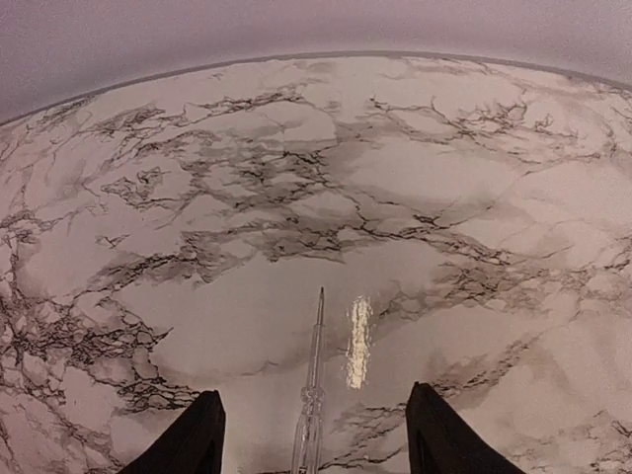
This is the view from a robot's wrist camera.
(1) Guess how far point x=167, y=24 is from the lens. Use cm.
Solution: roughly 31.5 centimetres
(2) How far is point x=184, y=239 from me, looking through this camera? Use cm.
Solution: roughly 23.4 centimetres
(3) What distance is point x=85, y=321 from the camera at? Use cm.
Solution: roughly 21.3 centimetres
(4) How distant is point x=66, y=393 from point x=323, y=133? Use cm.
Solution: roughly 28.3 centimetres
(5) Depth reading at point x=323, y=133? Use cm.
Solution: roughly 26.3 centimetres
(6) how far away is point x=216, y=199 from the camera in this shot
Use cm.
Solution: roughly 24.6 centimetres
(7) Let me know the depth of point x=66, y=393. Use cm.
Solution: roughly 18.7 centimetres
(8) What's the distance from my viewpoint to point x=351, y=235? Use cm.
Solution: roughly 21.7 centimetres
